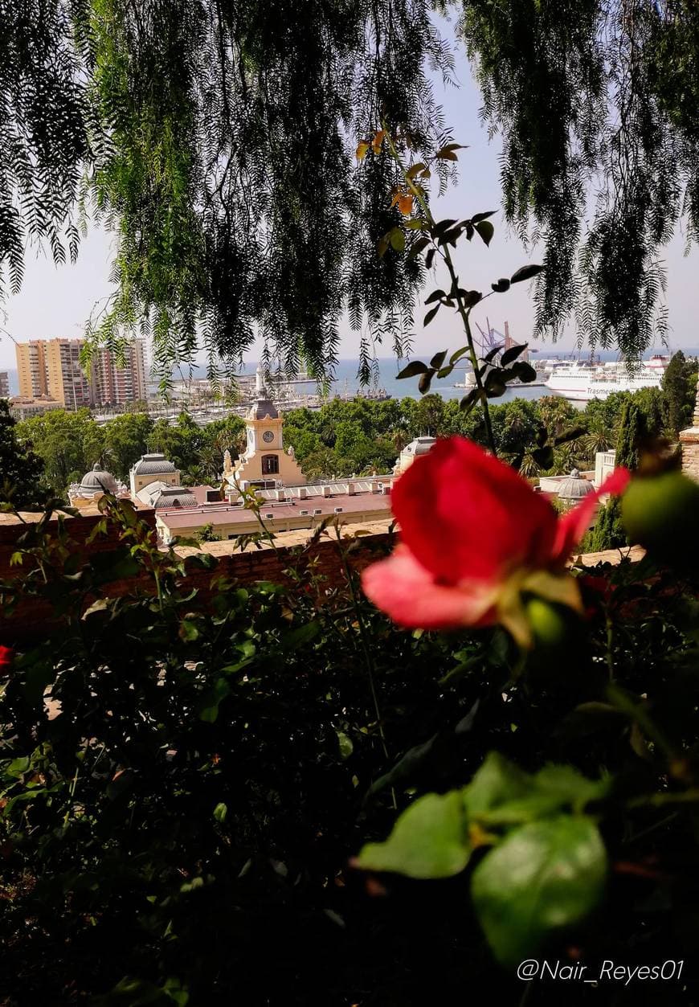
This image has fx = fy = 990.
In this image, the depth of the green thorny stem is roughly 168cm.
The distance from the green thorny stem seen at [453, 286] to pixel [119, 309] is 78cm.
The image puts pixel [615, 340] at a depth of 224cm.
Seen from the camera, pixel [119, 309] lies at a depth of 209cm.
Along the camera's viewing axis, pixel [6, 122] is 194cm out.
